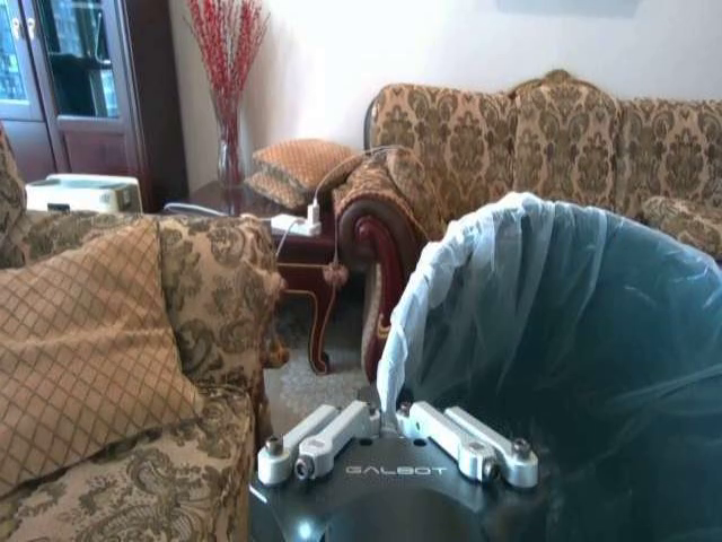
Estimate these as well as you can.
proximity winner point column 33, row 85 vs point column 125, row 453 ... point column 125, row 453
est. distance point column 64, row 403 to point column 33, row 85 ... 1.76 metres
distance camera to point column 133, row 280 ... 0.81 metres
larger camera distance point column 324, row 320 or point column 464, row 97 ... point column 464, row 97
